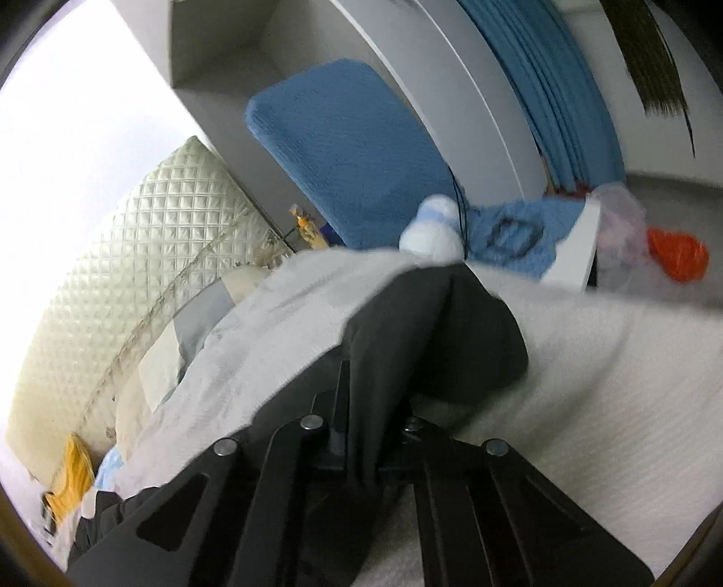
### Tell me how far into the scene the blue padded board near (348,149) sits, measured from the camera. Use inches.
19.8 inches

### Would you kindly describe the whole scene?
The view is tilted and shows dark gripper parts in front of some bunched black fabric on a wide, pale cloth surface. Behind it are a cream quilted panel, a blue padded object and a few small items. Blue fabric hangs near the top, and something red sits towards the right edge.

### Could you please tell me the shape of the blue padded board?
It is roughly rectangular with rounded corners.

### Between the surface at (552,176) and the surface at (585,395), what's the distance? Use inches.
55.0 inches

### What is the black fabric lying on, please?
The black fabric is lying on a pale, whitish cloth surface.

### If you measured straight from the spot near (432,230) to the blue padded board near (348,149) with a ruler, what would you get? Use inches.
9.2 inches

